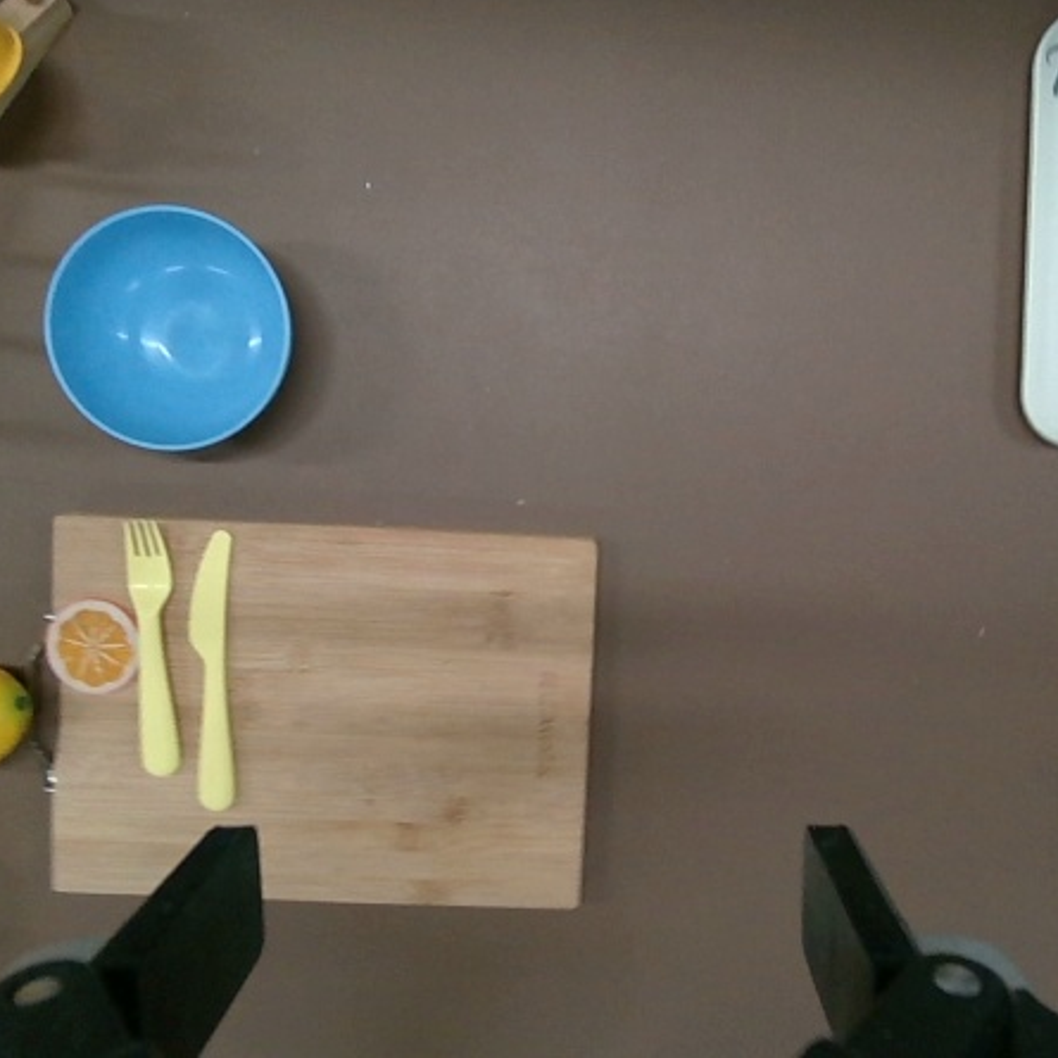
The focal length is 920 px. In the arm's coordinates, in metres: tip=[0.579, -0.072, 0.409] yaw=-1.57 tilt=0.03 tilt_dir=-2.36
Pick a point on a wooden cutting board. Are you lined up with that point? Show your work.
Wooden cutting board: pixel (407, 664)
Where the gripper would land: (560, 523)
Offset right in the picture ≈ -0.097 m
Offset up in the picture ≈ -0.083 m
Picture right, in the arm's axes = (cos(yaw), sin(yaw)) = (cos(-1.57), sin(-1.57)) = (0.001, -1.000)
Picture up, in the arm's axes = (-sin(yaw), cos(yaw)) = (1.000, 0.001)
Move = offset right × picture right + offset up × picture up = -0.097 × (0.001, -1.000) + (-0.083) × (1.000, 0.001) = (-0.083, 0.097) m
Target = tip + move = (0.579, -0.072) + (-0.083, 0.097) = (0.496, 0.025) m
Distance to move = √((-0.083)² + 0.097²) = 0.128 m
Lined up (within 0.02 m)? 0.128 ≥ 0.02, so no
